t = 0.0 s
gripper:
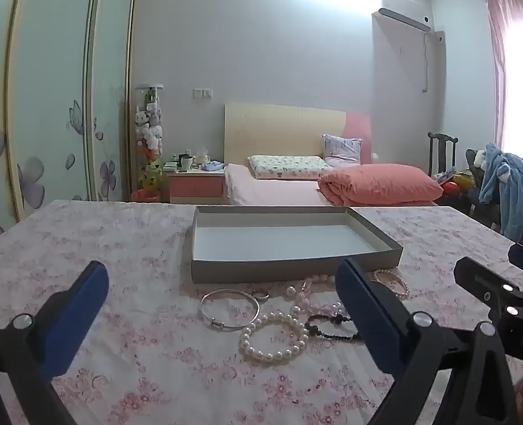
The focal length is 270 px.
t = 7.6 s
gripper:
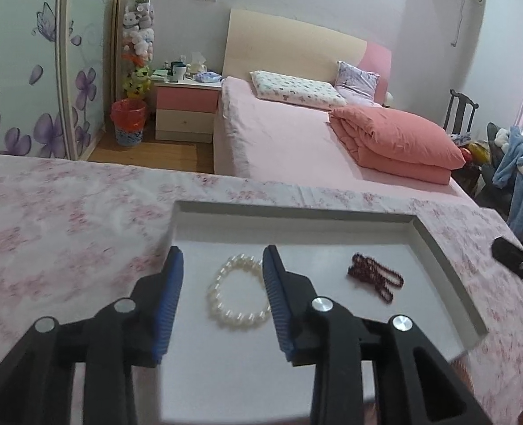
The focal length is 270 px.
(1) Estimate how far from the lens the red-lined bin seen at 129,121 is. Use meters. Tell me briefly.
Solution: The camera is 1.63 m from the red-lined bin seen at 129,121.
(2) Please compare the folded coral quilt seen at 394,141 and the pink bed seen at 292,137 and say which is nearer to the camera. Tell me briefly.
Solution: The folded coral quilt, by the look of it.
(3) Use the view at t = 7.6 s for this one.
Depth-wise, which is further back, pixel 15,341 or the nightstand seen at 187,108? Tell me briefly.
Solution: The nightstand seen at 187,108 is further.
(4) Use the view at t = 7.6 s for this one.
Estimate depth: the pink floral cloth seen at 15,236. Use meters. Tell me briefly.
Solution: Maybe 0.20 m.
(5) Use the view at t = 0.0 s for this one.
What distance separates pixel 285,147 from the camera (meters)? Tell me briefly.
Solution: 2.47 m.
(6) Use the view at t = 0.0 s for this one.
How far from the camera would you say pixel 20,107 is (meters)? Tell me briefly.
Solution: Close to 0.69 m.
